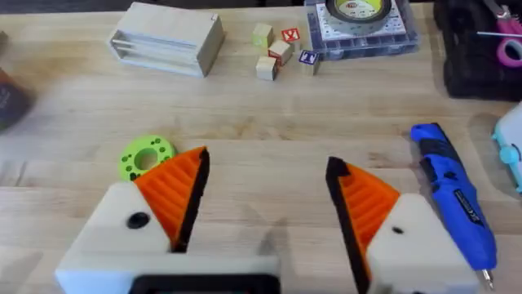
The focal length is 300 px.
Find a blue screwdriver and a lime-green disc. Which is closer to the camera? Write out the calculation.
Blue screwdriver: at (453, 192), depth ~ 38.9 cm
Lime-green disc: at (147, 155), depth ~ 48.7 cm
Depths: 38.9 < 48.7
Closer: blue screwdriver
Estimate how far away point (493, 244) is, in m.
0.358
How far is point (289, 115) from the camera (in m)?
0.505
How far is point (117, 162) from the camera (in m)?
0.491
